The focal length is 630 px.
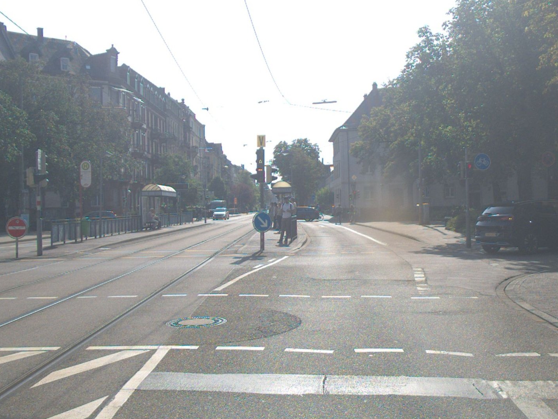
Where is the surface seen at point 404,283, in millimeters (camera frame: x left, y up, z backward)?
(-2467, -1397, -12399)

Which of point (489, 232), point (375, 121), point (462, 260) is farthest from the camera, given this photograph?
point (375, 121)

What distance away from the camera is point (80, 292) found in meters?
11.8

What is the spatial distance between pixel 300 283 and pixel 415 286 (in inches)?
88.1

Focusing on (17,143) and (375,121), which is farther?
(375,121)

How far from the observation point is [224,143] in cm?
2126

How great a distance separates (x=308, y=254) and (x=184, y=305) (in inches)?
428

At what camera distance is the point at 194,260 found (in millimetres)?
18496

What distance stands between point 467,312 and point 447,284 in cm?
311

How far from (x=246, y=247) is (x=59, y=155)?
32.3m

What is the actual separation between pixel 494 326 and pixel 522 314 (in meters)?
1.16

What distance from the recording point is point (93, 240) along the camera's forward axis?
2982cm

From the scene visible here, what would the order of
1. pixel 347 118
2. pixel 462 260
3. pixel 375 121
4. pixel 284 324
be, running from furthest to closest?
pixel 347 118
pixel 375 121
pixel 462 260
pixel 284 324

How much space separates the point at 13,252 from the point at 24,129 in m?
17.6

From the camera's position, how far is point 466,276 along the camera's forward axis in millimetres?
13287

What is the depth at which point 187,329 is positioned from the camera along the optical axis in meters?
7.71

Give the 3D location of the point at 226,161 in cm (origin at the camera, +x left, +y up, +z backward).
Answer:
(173, 154, -2122)

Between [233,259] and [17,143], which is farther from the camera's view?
[17,143]

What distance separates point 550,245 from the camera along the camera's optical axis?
1887 centimetres

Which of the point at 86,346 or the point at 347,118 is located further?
the point at 347,118

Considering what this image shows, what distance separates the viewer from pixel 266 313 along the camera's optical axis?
28.5 ft

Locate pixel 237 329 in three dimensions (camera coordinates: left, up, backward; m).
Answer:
(0.50, -1.38, -7.72)

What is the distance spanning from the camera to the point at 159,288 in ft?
39.6
